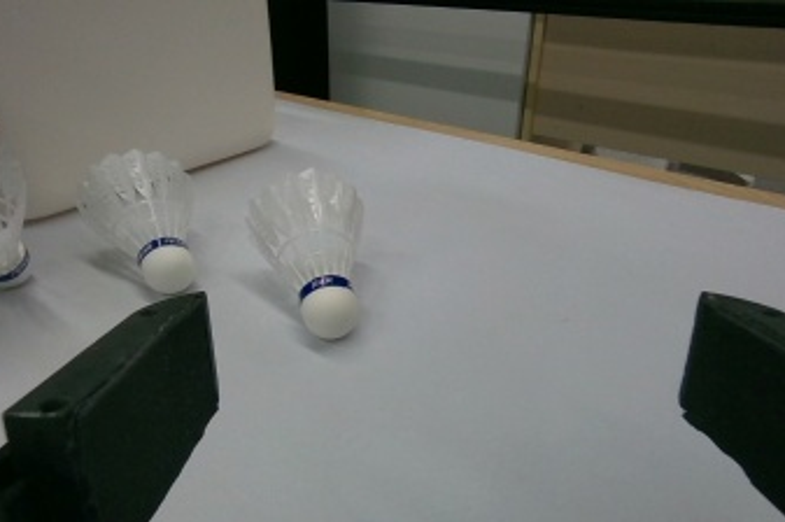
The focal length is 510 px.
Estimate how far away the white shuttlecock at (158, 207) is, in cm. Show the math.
Real size: about 5.6 cm
Edges: (119, 247), (188, 178)
Apparent size = sqrt((188 - 119)^2 + (247 - 178)^2) = 98 px
Depth = focal length * real size / apparent size = 510 * 5.6 / 98 = 29.1 cm
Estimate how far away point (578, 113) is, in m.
1.431
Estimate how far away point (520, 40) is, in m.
1.410
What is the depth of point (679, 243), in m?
0.314
